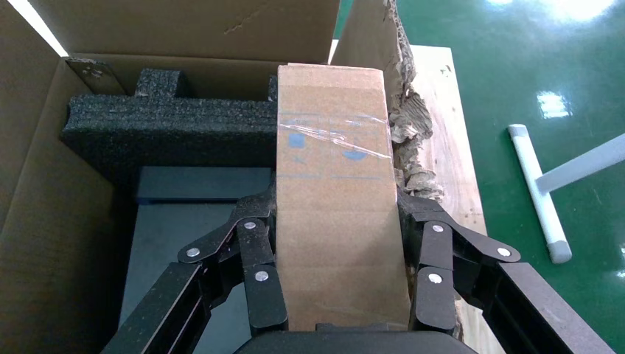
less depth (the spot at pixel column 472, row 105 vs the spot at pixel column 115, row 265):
The spot at pixel column 115, row 265.
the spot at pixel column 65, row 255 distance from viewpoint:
32 cm.
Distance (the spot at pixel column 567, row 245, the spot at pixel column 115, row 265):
150 cm.
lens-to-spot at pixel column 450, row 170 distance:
119 cm.
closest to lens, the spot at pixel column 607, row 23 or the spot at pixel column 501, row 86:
The spot at pixel column 501, row 86.
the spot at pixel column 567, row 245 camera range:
124 cm.
